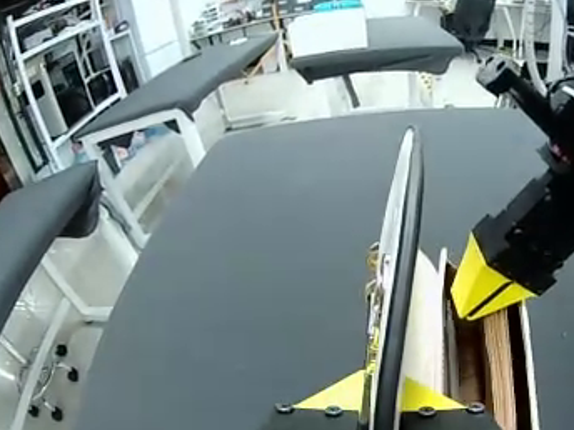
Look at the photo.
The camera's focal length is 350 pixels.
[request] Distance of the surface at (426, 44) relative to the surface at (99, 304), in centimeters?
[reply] 200.0 cm
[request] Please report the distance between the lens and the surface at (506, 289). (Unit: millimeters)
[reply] 148 mm
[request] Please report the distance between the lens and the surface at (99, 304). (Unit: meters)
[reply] 1.677 m
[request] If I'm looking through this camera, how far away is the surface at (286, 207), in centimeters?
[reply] 52.0 cm
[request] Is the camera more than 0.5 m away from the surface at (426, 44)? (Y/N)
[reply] Y
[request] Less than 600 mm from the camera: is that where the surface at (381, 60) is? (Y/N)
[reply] N
